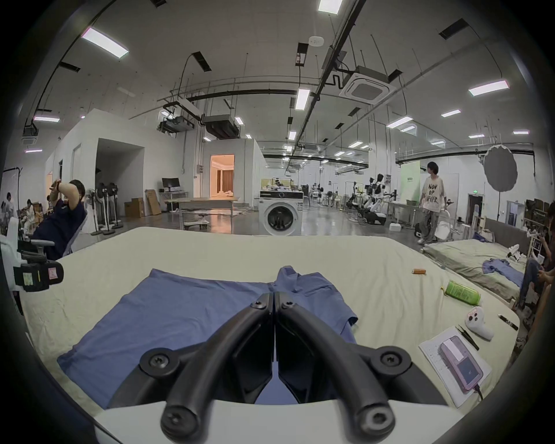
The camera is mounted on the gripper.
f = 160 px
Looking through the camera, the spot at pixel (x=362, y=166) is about 7.77 meters away.
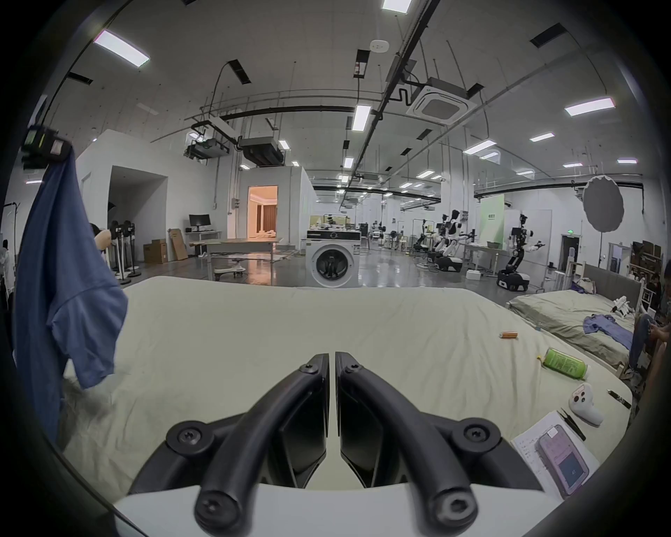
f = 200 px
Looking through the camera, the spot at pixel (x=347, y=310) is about 0.73 meters away.
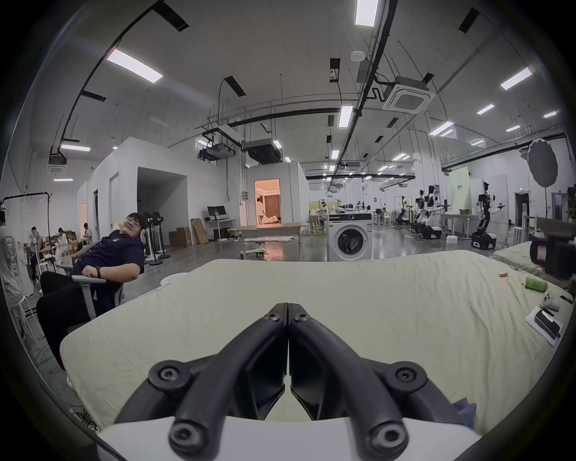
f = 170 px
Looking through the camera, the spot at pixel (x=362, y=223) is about 2.08 meters away.
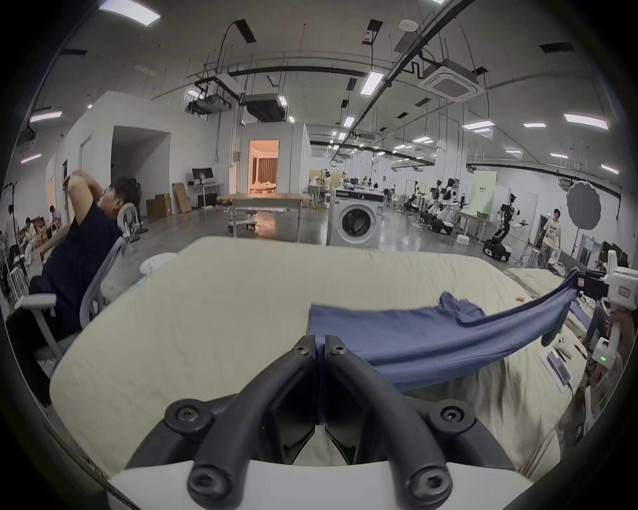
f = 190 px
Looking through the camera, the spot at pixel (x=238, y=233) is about 3.01 meters away.
